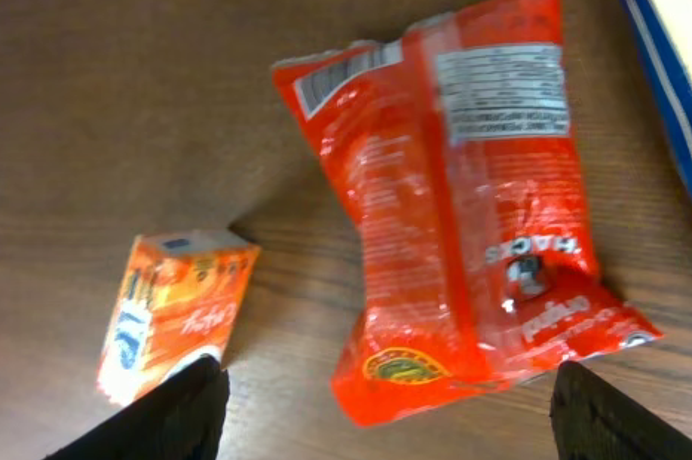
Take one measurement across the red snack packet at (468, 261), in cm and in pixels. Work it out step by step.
True span ~ 12.1 cm
Edges: (405, 35), (504, 388)
Span in the image = sqrt((504 - 405)**2 + (388 - 35)**2) = 367 px
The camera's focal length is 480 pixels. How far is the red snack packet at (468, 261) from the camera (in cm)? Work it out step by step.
Depth = focal length * true span / span in the image = 480 * 12.1 / 367 = 15.8 cm
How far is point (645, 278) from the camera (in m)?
0.17
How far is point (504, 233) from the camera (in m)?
0.15
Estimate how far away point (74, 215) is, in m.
0.29
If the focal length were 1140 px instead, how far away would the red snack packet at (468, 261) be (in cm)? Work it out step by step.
Depth = focal length * true span / span in the image = 1140 * 12.1 / 367 = 37.6 cm
